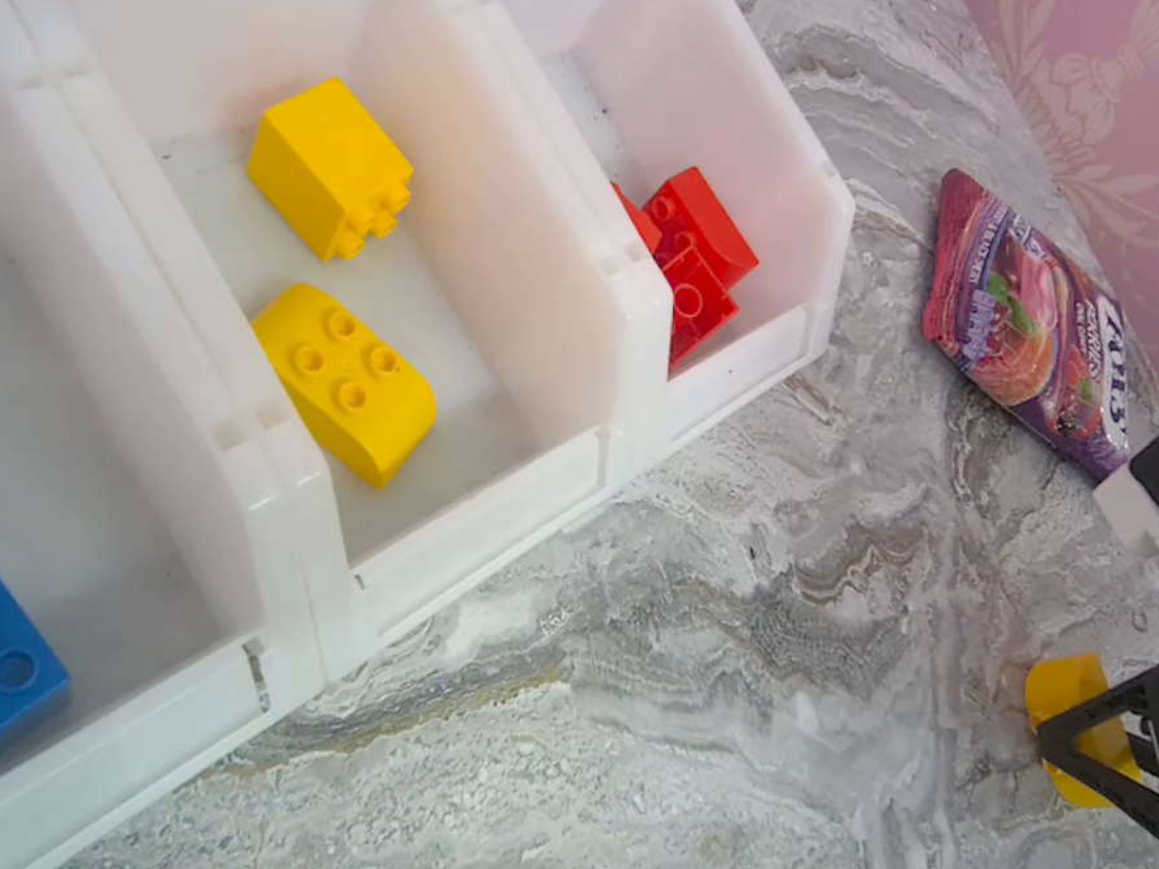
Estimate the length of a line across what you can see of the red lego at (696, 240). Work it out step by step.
Actual span: about 4.7 cm
Opposite edges: (661, 187), (727, 287)
Span in the image = sqrt((727 - 661)^2 + (287 - 187)^2) = 120 px
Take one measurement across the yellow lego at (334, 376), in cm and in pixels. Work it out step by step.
Actual span: about 6.0 cm
Opposite edges: (262, 314), (415, 447)
Span in the image = sqrt((415 - 262)^2 + (447 - 314)^2) = 203 px
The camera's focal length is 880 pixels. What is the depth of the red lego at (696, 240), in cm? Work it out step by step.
Distance = focal length * actual span / span in the image = 880 * 4.7 / 120 = 34.5 cm
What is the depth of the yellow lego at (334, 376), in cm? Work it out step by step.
Distance = focal length * actual span / span in the image = 880 * 6.0 / 203 = 26.0 cm
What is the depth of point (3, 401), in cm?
24.3
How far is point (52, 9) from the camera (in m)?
0.206
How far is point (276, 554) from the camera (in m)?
0.202
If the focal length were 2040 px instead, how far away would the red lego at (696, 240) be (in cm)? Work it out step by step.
Distance = focal length * actual span / span in the image = 2040 * 4.7 / 120 = 79.9 cm
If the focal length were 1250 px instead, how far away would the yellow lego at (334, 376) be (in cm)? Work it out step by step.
Distance = focal length * actual span / span in the image = 1250 * 6.0 / 203 = 36.9 cm
